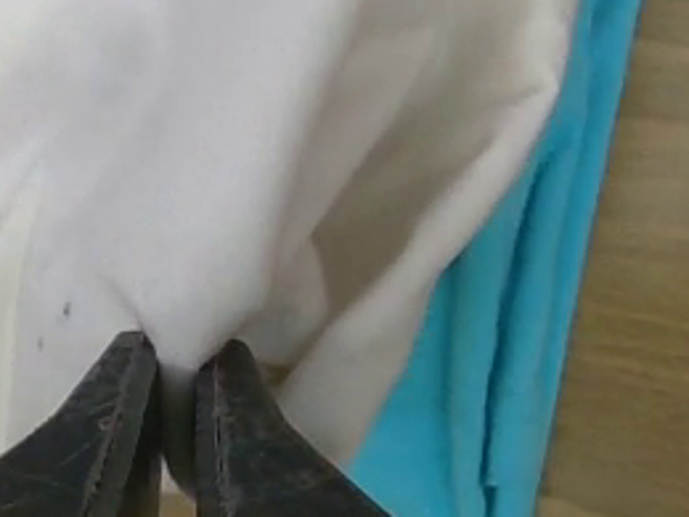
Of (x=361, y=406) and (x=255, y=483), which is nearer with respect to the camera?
(x=255, y=483)

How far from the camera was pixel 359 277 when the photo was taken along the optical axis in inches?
6.70

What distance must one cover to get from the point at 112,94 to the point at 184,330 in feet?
0.362

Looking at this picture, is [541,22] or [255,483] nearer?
[255,483]

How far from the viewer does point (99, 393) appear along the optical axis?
11.4 cm

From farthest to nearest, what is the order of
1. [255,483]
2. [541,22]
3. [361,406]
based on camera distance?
[541,22] > [361,406] > [255,483]

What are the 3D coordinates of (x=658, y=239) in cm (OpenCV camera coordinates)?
(6.6, -0.4, 23.0)

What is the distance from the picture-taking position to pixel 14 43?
241mm

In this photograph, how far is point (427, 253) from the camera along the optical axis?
17.6cm

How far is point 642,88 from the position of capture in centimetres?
23.0

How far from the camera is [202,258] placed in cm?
13.8

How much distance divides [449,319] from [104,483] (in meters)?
0.152

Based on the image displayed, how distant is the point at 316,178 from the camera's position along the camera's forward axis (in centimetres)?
15.6

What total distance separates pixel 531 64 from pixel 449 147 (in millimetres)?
21

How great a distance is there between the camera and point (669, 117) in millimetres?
228

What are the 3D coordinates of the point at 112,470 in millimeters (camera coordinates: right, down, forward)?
(-21, 19, 92)

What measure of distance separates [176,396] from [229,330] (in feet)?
0.036

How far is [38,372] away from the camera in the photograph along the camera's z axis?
0.210 meters

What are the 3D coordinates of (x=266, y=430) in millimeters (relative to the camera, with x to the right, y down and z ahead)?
(-8, 17, 104)

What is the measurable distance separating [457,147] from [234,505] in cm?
11.4

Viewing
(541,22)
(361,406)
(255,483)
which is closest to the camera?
(255,483)

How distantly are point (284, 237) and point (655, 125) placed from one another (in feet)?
0.377
